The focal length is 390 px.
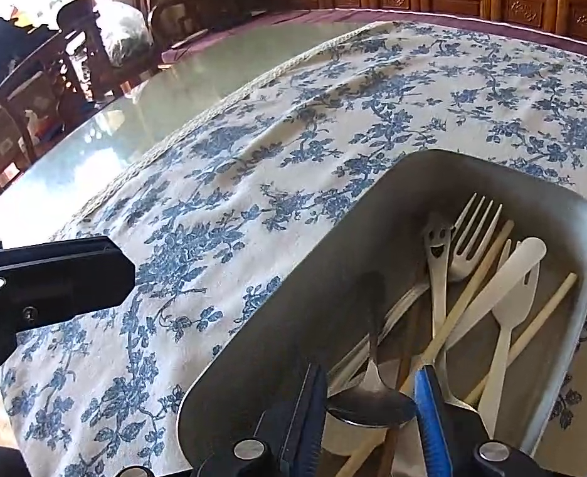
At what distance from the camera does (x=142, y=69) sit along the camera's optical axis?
5.190 ft

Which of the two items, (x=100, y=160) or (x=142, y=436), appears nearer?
(x=142, y=436)

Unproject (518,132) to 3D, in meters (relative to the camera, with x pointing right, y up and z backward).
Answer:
(0.197, 0.103, -0.298)

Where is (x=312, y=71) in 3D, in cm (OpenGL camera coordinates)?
(1.7, 23.7, -51.3)

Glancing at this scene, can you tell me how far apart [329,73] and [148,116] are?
0.284m

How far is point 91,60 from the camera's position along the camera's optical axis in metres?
1.191

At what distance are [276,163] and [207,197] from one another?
0.069m

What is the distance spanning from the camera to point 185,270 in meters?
0.277

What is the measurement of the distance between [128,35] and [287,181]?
172.8cm

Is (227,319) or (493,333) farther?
(227,319)

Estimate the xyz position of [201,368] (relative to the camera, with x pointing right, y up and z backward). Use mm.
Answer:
(-55, -72, -208)

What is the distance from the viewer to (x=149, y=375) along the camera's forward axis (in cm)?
21.7

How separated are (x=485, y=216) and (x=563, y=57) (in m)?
0.451

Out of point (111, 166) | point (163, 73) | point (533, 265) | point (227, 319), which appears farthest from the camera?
point (163, 73)

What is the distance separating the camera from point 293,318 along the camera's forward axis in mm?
178

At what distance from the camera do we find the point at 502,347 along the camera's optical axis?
16.2 cm

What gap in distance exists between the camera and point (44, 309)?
90mm

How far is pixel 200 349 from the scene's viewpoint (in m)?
0.219

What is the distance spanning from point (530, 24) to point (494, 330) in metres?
1.222

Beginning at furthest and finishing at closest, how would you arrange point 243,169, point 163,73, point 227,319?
point 163,73 > point 243,169 > point 227,319

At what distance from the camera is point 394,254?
0.230m

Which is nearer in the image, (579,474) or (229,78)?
(579,474)

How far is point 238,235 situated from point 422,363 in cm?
16.8
